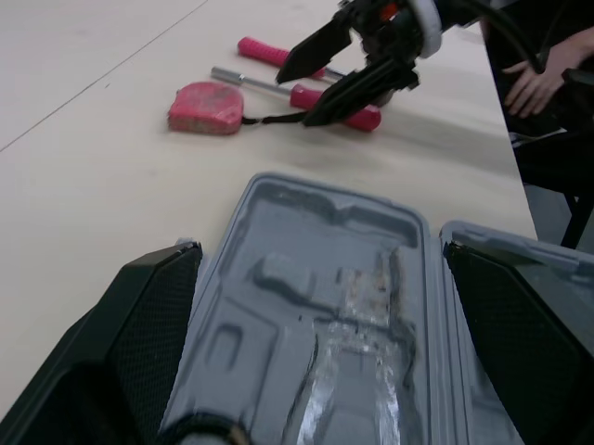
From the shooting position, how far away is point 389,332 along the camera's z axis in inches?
7.64

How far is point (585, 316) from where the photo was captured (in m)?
0.060

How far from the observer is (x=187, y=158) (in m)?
0.284

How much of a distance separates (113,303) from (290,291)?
13.9cm

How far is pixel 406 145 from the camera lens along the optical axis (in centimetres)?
33.0

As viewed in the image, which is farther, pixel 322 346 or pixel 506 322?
pixel 322 346

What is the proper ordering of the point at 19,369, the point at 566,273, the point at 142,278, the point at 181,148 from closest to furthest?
the point at 142,278 < the point at 19,369 < the point at 566,273 < the point at 181,148

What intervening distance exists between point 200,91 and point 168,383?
0.952 ft

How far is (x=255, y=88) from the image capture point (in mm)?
368

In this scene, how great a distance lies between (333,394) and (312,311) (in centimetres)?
4.3

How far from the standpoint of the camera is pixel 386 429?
0.163 meters

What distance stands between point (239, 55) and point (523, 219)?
336mm

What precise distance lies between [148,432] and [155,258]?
0.035 metres

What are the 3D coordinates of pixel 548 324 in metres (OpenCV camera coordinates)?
(0.044, 0.017, 0.061)

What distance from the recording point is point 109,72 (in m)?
0.357

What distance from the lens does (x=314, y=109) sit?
29.2 centimetres

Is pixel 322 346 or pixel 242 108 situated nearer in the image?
pixel 322 346

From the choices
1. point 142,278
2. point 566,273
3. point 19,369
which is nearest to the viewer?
point 142,278

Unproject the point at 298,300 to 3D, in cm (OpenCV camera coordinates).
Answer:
(0.3, 4.1, 19.7)

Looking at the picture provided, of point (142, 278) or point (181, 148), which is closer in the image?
point (142, 278)

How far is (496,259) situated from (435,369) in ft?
0.401

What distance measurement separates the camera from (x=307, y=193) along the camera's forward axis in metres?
0.248

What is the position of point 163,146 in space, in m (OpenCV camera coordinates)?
(-0.104, -0.063, 0.291)
